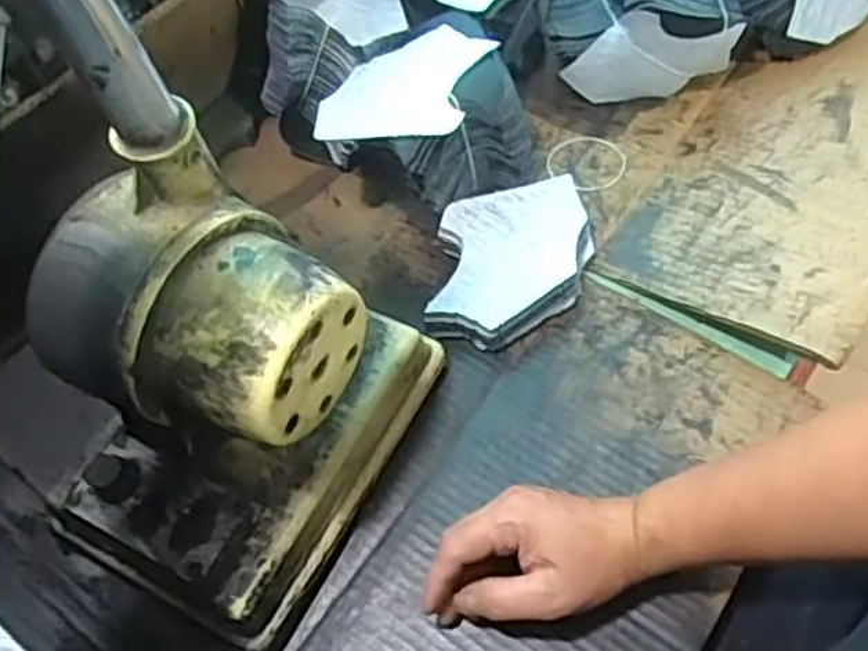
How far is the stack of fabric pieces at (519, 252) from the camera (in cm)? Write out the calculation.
Opposite edges: (508, 188), (508, 345)
Real size ~ 11.7 cm
Size in pixels = 345 - 188 = 157 px
Focal length ~ 850 px
Depth = focal length * real size / size in pixels = 850 * 11.7 / 157 = 63.3 cm
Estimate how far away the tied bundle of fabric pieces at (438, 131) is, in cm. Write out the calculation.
Opposite edges: (314, 138), (503, 58)
Real size ~ 15.9 cm
Size in pixels = sqrt((503 - 314)**2 + (138 - 58)**2) = 205 px
Depth = focal length * real size / size in pixels = 850 * 15.9 / 205 = 65.9 cm
